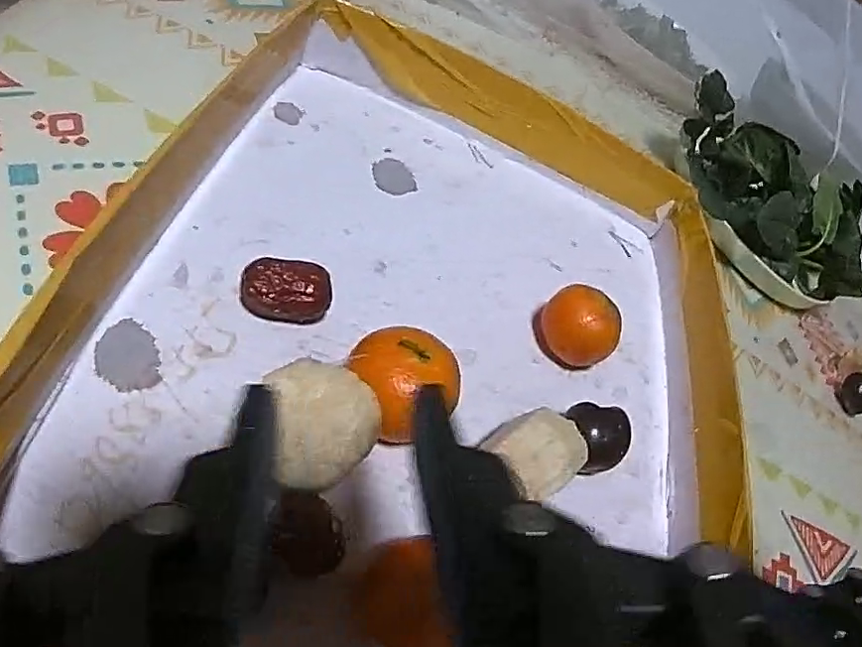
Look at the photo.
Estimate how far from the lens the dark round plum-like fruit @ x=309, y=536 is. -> Its depth is about 14.4 centimeters.
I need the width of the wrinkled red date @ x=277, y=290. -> Roughly 2.0 centimeters.
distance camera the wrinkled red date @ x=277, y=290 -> About 19.8 centimeters.
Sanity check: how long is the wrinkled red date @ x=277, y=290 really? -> It's 3.0 centimeters long.
